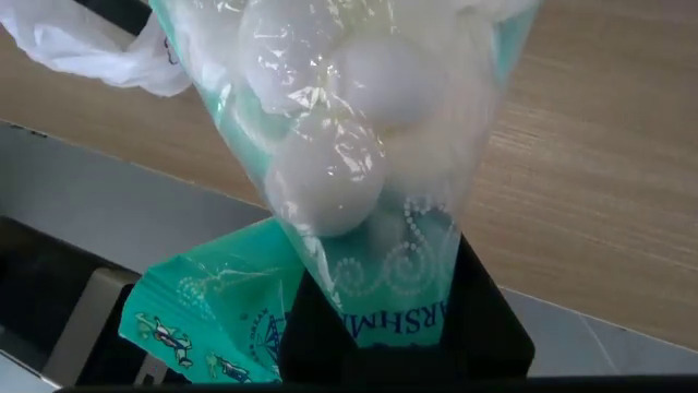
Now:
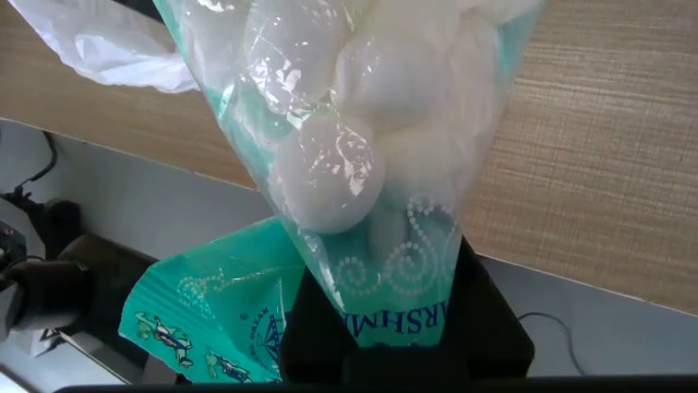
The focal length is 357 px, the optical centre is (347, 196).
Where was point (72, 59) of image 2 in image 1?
[28, 44]
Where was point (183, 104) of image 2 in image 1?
[126, 99]
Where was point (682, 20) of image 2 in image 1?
[511, 81]
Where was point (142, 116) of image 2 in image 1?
[83, 105]
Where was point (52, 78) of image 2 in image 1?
out of view
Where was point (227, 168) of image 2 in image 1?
[162, 160]
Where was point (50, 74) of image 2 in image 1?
out of view
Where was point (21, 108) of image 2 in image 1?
out of view
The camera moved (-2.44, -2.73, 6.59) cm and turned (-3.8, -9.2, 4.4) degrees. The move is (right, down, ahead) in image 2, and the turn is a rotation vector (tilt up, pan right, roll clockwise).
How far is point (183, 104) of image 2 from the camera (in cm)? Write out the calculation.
Same point in image 1: (126, 99)
Lens distortion: small
Corrected for the turn = (126, 99) rotated by (3.8, 9.2, -4.4) degrees = (189, 96)
Disparity in y = 96 - 104 = -8 px, too small to triangulate
Depth by eye ≈ 39.7 cm
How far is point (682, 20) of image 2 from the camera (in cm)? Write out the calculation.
Same point in image 1: (511, 81)
Lens distortion: small
Corrected for the turn = (511, 81) rotated by (3.8, 9.2, -4.4) degrees = (580, 26)
Disparity in x = 580 - 682 = -102 px
Pixels from centre = 580 - 347 = 233 px
Depth = (focal length * move right - pixels from centre * move ahead) / disparity = (357 * (-2.44) - 233 * 6.59) / (-102) = (-871.08 - 1535.47) / (-102) = -2406.55 / (-102) = 23.6 cm
